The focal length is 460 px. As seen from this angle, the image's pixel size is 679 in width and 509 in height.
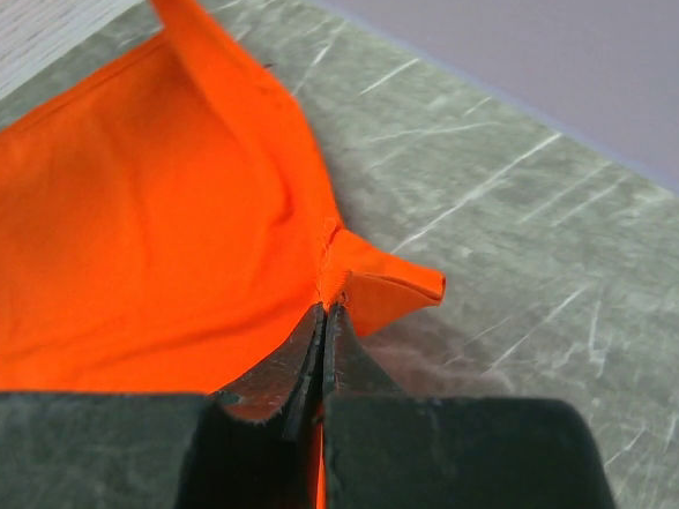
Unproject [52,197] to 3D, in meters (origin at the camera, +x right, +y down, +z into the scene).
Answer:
(-0.296, -0.058, 0.467)

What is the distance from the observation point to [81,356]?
399 millimetres

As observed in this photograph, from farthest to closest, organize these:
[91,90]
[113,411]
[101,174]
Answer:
[91,90], [101,174], [113,411]

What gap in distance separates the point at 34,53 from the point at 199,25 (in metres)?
0.236

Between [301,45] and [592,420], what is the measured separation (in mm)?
424

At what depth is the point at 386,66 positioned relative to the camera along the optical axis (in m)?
0.438

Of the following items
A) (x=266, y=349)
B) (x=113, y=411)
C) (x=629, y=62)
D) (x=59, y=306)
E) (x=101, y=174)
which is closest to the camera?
(x=113, y=411)

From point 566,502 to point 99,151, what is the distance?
0.531 metres

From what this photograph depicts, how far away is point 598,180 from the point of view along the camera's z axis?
359 mm

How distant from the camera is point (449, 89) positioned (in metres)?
0.415

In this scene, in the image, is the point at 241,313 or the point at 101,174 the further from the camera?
the point at 101,174

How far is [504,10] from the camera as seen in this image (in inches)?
16.84

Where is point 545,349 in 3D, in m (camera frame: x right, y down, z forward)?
(0.150, 0.069, 0.327)

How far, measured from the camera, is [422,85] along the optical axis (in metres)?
0.422

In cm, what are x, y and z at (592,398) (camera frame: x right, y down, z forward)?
(17.6, 10.0, 31.0)

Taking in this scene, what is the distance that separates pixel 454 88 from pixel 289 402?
0.399 metres

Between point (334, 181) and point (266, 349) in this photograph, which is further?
point (334, 181)

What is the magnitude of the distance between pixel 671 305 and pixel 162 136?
46.5cm

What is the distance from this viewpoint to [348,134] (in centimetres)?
42.1

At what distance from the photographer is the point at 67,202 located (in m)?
0.460

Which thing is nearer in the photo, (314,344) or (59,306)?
(314,344)

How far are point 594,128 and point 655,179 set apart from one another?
0.202ft

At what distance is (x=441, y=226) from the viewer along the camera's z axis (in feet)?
1.225
